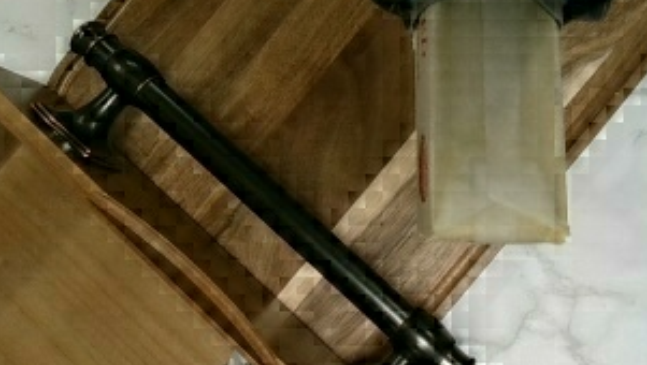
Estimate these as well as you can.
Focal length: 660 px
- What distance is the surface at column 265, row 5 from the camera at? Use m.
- 0.457 m
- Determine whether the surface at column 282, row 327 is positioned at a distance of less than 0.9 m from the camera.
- yes
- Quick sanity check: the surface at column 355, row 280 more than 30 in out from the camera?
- no
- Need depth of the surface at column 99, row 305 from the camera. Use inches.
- 17.5 in
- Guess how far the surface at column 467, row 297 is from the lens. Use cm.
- 43.7 cm
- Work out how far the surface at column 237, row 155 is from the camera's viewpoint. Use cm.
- 38.6 cm
